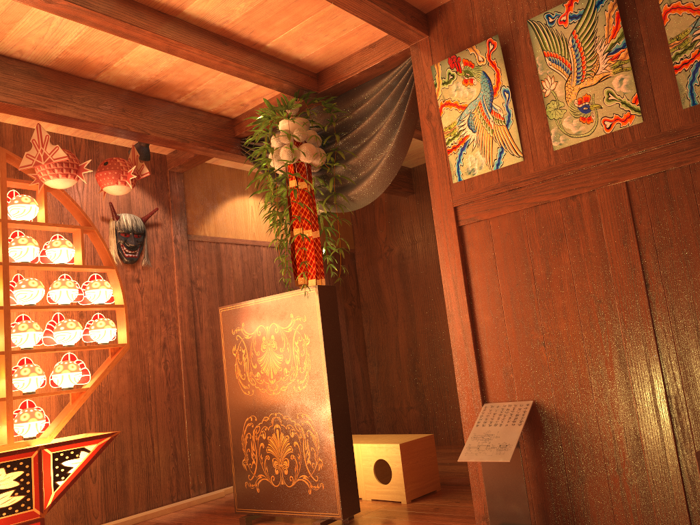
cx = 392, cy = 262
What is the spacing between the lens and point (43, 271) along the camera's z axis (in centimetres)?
373

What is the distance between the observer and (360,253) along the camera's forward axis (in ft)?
19.7

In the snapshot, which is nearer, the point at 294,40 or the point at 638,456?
the point at 638,456

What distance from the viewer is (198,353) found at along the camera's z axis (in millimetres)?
4462

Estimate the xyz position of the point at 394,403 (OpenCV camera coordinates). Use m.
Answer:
(0.02, 1.32, 5.67)

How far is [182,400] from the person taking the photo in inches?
169

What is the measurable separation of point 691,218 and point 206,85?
272 cm

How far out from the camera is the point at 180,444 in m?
4.21

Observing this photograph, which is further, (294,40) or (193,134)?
(193,134)

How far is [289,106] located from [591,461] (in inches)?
93.7

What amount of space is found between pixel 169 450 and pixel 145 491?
0.29 meters

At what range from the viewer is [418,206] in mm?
5596

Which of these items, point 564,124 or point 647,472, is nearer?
point 647,472

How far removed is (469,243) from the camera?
2.91 m

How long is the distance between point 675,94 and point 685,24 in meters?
0.26

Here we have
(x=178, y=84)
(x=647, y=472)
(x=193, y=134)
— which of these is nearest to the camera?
(x=647, y=472)

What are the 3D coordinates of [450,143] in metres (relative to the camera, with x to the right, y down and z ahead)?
(0.28, -0.58, 2.96)

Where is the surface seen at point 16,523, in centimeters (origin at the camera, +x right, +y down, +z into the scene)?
(-169, 117, 272)

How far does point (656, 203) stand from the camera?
2388 mm

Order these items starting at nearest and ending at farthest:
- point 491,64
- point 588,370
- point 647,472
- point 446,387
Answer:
point 647,472
point 588,370
point 491,64
point 446,387

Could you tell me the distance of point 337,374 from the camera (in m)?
3.21

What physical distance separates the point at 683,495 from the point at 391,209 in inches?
155

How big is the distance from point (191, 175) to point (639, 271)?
11.5 feet
